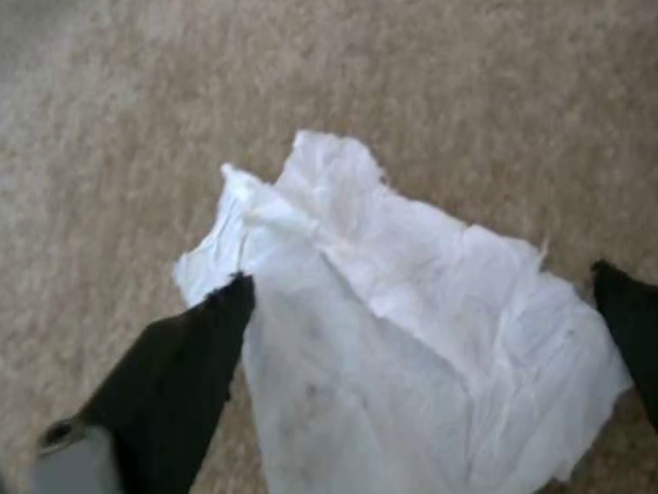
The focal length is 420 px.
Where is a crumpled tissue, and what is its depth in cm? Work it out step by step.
Position in the image: (405, 398)
Edge pixels: (175, 269), (548, 481)
Size in the image = √((548 - 175)² + (481 - 269)²) = 429 px
Real size ≈ 12.9 cm
Depth = focal length × real size / size in the image = 420 × 12.9 / 429 = 12.6 cm
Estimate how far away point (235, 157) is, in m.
0.155
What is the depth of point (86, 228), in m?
0.161
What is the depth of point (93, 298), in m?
0.152
